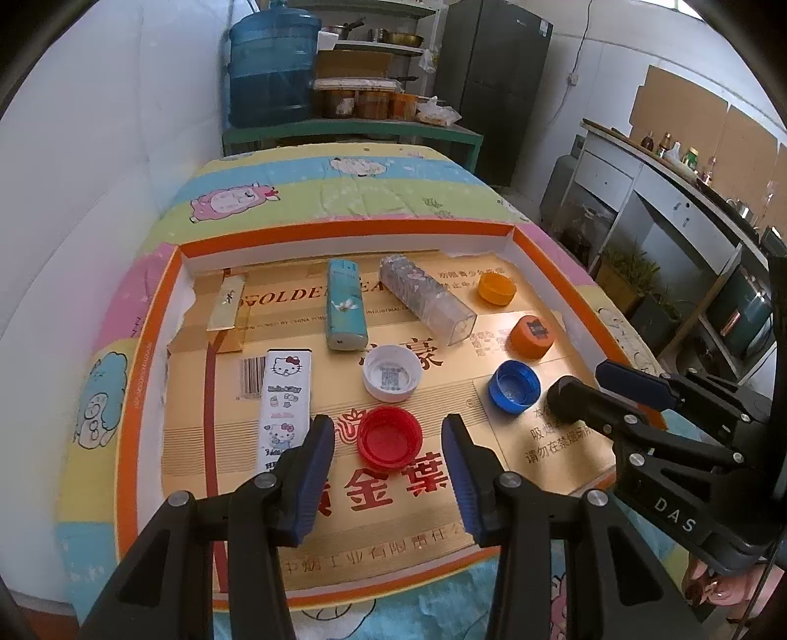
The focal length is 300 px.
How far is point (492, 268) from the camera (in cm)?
25.4
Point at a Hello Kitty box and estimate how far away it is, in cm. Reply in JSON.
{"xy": [287, 394], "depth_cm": 13.8}
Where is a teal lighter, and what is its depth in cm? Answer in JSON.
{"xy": [345, 305], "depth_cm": 17.9}
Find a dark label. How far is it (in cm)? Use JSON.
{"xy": [534, 335], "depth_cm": 18.7}
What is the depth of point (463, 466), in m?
0.090
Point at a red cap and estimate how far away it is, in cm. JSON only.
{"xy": [390, 436], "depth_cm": 14.1}
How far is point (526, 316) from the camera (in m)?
0.196
